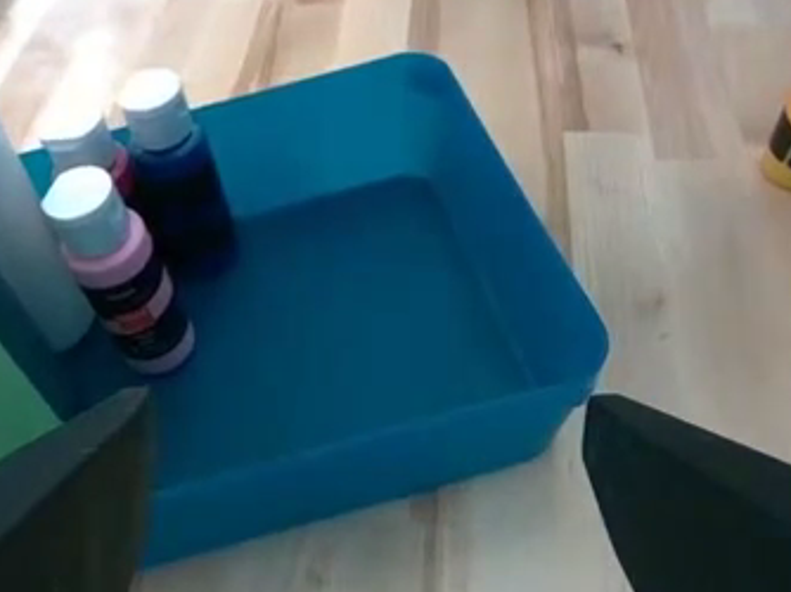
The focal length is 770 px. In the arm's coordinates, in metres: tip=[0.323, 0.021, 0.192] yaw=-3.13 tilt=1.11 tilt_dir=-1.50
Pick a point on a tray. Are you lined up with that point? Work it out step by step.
Tray: pixel (489, 368)
Spot straight below the gripper: below the image
Offset right in the image ≈ 0.048 m
Offset up in the image ≈ 0.135 m
Image right, in the arm's axes = (cos(yaw), sin(yaw)) = (cos(-3.13), sin(-3.13)) = (-1.000, -0.012)
Image up, in the arm's axes = (-sin(yaw), cos(yaw)) = (0.012, -1.000)
Move = offset right × image right + offset up × image up = 0.048 × (-1.000, -0.012) + 0.135 × (0.012, -1.000) = (-0.046, -0.136) m
Target = tip + move = (0.323, 0.021) + (-0.046, -0.136) = (0.277, -0.115) m
Distance to move = √((-0.046)² + (-0.136)²) = 0.144 m
Lined up (within 0.02 m)? 0.144 ≥ 0.02, so no
